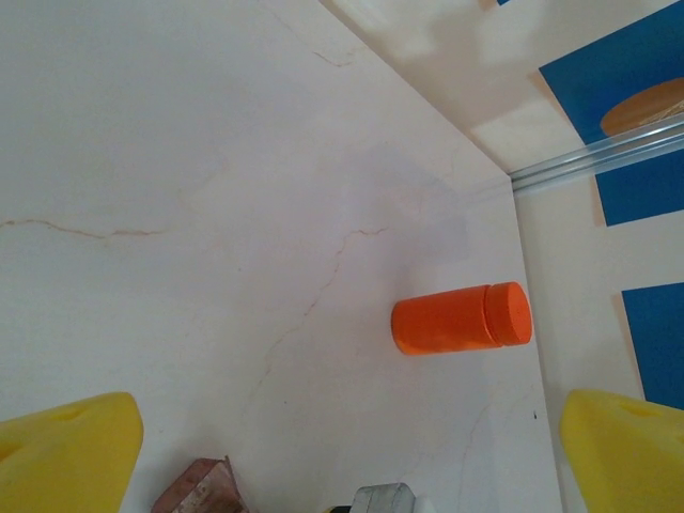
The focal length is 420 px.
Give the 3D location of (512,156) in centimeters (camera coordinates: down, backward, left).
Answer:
(-17.4, -73.5, -29.8)

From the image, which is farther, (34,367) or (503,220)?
(503,220)

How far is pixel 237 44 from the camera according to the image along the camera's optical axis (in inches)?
12.32

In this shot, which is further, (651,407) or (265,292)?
(265,292)

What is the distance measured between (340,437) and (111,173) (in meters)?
0.229

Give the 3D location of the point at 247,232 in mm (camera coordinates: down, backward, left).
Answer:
(-16, -281, 64)

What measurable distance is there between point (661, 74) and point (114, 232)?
0.675m

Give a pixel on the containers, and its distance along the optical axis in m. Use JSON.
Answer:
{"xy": [198, 487], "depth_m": 0.194}

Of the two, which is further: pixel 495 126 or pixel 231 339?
pixel 495 126

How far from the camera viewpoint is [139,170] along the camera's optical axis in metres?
0.233

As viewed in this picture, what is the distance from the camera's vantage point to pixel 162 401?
21.5 centimetres

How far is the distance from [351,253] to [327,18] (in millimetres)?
240

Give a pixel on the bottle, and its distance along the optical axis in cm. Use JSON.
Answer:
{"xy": [460, 319], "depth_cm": 34.0}

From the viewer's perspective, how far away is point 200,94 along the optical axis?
0.277 metres

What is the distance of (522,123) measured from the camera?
2.111 ft

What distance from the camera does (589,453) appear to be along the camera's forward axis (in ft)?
0.274

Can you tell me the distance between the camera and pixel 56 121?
8.11 inches

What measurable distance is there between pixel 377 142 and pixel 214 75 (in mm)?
193

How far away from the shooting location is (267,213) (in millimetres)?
299
